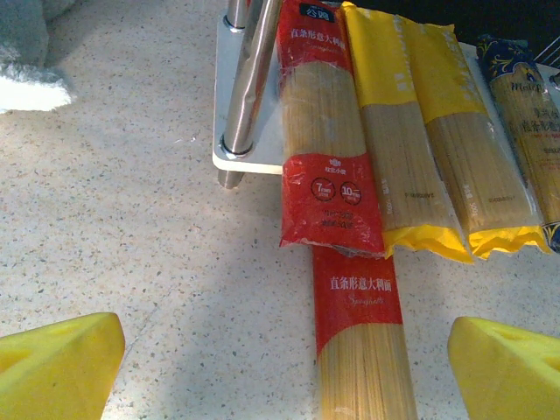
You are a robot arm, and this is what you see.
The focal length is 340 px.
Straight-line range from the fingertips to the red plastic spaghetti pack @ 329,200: 7.2 in.
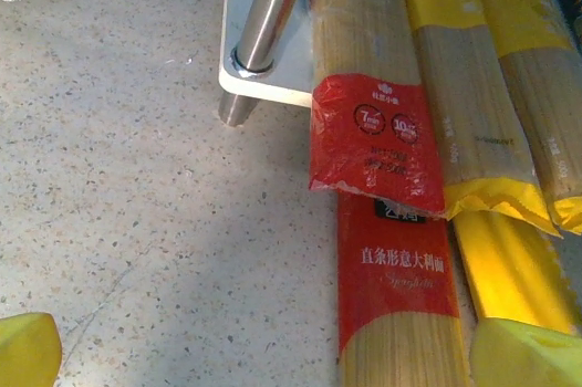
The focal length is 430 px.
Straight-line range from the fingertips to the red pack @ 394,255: 8.9 in.
